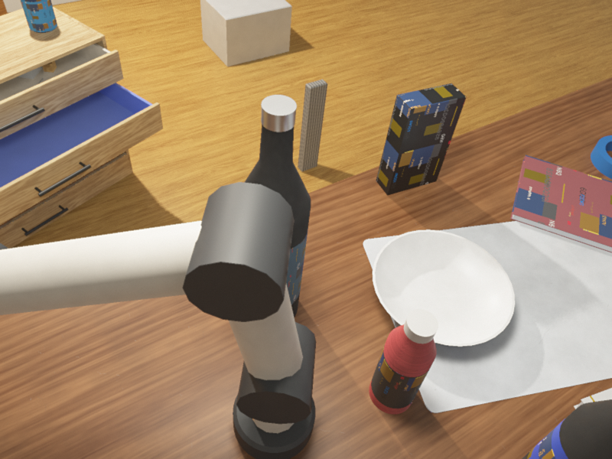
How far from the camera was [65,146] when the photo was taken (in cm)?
160.8

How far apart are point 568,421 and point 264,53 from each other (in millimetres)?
2475

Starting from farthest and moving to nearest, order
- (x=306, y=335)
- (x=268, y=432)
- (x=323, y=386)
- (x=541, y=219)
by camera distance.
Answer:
1. (x=541, y=219)
2. (x=323, y=386)
3. (x=268, y=432)
4. (x=306, y=335)

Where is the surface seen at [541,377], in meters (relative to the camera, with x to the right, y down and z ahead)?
(0.282, 0.177, 0.640)

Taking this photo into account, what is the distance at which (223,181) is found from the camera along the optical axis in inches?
81.04

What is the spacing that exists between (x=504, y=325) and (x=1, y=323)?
59.9cm

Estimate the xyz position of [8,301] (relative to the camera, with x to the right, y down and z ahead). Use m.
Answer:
(-0.217, 0.053, 0.389)

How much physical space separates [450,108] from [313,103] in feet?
3.942

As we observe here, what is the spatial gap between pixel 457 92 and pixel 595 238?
300 millimetres

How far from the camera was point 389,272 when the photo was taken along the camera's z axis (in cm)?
71.1

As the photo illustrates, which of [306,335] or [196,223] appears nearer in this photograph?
[196,223]

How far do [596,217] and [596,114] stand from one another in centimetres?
31.8

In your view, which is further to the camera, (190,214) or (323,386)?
(190,214)

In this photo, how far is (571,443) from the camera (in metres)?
0.453

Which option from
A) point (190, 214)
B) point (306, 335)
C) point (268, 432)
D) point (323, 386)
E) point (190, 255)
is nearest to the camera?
point (190, 255)

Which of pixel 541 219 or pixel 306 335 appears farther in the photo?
pixel 541 219

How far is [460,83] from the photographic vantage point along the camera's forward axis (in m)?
2.680

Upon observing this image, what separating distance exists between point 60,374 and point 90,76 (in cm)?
121.4

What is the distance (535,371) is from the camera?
0.645 m

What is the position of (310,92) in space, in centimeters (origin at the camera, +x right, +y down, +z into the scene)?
(1.5, -47.7, 185.6)

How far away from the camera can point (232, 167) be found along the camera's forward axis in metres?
2.115

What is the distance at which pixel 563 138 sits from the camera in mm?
973

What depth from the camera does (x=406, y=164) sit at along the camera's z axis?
79.6 centimetres
